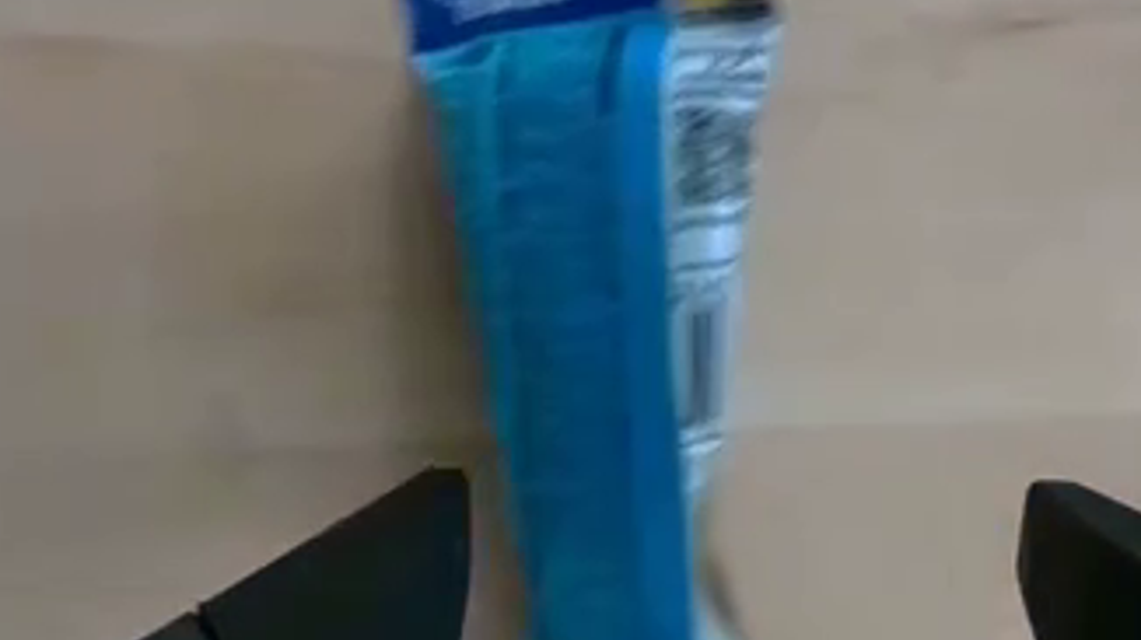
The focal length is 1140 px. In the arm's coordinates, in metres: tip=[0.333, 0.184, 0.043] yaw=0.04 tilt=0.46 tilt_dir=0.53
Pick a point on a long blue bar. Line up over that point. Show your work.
Long blue bar: at (586, 400)
Going straight down, the gripper lands at: (695, 491)
Gap right in the image: about -0.012 m
Gap up in the image: about 0.010 m
Image right, in the arm's axes = (cos(yaw), sin(yaw)) = (cos(0.04), sin(0.04)) = (0.999, 0.040)
Image up, in the arm's axes = (-sin(yaw), cos(yaw)) = (-0.040, 0.999)
Move = gap right * image right + gap up * image up = -0.012 * (0.999, 0.040) + 0.010 * (-0.040, 0.999) = (-0.012, 0.010) m
New position = tip + move = (0.333, 0.184) + (-0.012, 0.010) = (0.321, 0.194) m
Length of the move = sqrt((-0.012)^2 + 0.010^2) = 0.016 m
Lined up already (within 0.02 m)? 0.016 < 0.02, so yes
